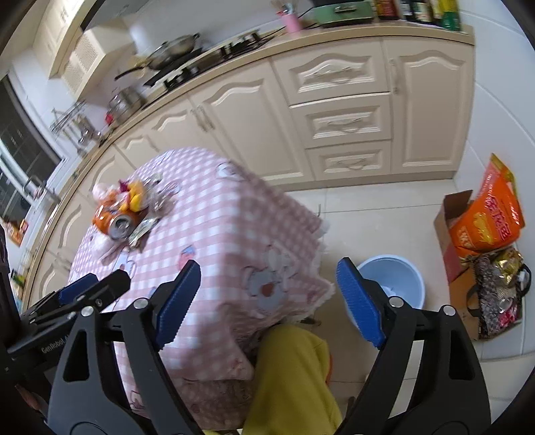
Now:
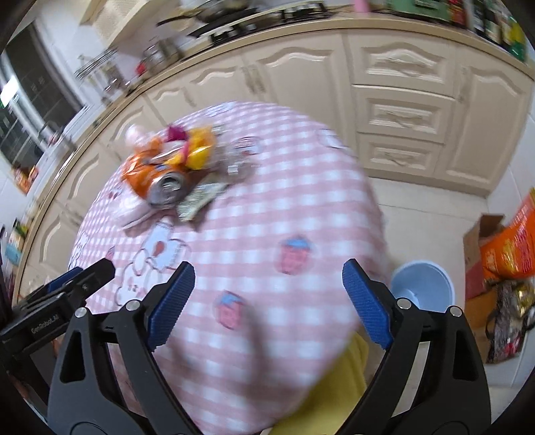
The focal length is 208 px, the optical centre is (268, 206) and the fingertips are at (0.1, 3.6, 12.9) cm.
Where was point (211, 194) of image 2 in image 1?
[148, 227]
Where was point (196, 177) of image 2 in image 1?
[140, 216]
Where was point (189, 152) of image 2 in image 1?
[130, 200]
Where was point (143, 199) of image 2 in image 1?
[108, 236]
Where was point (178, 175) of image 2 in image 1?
[126, 216]
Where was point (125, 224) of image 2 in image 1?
[100, 256]
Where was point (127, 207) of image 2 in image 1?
[99, 243]
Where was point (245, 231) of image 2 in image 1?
[164, 248]
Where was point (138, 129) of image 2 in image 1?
[100, 186]
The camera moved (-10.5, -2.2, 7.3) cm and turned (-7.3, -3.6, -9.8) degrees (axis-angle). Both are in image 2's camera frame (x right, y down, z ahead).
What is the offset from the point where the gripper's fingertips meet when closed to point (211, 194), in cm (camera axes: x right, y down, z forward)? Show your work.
Same point in image 1: (148, 227)
Lens distortion: too large to triangulate
Depth by eye ~ 21.7 cm
Right of the camera ~ -6.2 cm
Down from the camera ~ -1.2 cm
From the fingertips = (right, down, depth) - fingertips = (-6.2, -1.2, 21.7) - (0.1, 3.6, 12.9) = (-6.3, -4.8, 8.8) cm
Between the fingers? no
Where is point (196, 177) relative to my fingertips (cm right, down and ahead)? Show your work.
Same point in image 1: (140, 216)
Lens distortion: too large to triangulate
Depth by eye ~ 22.1 cm
Right of the camera ~ -8.2 cm
Down from the camera ~ -3.2 cm
From the fingertips = (right, down, depth) - fingertips = (-8.2, -3.2, 22.1) - (0.1, 3.6, 12.9) = (-8.3, -6.8, 9.2) cm
Between the fingers? no
